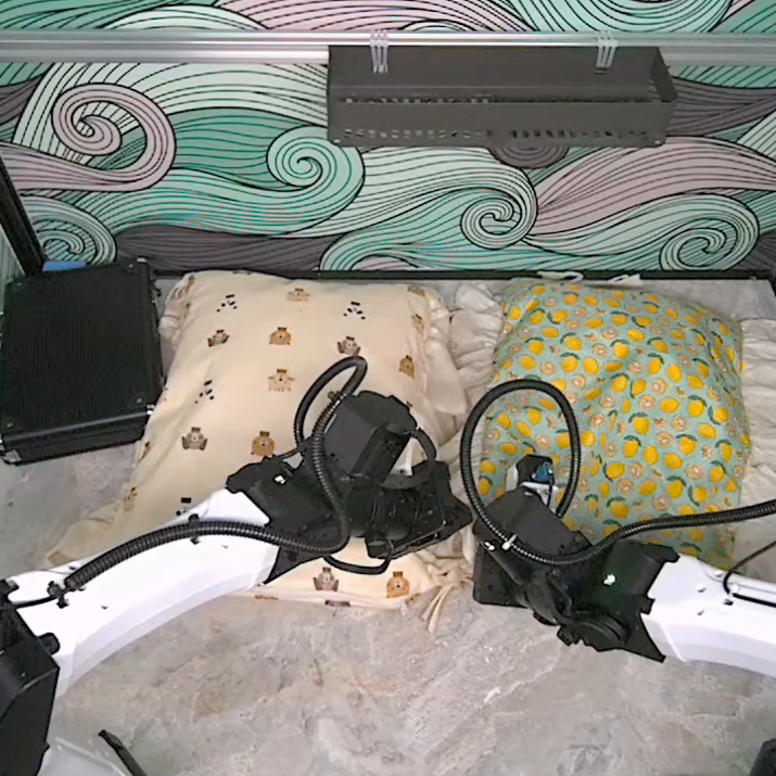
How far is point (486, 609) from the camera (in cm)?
89.6
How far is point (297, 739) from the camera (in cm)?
80.9
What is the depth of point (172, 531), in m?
0.52
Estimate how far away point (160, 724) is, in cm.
81.8
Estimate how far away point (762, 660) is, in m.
0.53
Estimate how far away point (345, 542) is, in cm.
59.2
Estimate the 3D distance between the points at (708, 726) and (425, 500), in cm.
40.4
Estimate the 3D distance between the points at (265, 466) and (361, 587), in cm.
30.9
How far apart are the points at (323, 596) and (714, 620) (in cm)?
45.5
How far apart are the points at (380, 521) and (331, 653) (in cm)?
26.5
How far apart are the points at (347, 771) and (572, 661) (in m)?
0.27
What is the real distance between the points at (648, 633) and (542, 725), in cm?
29.9
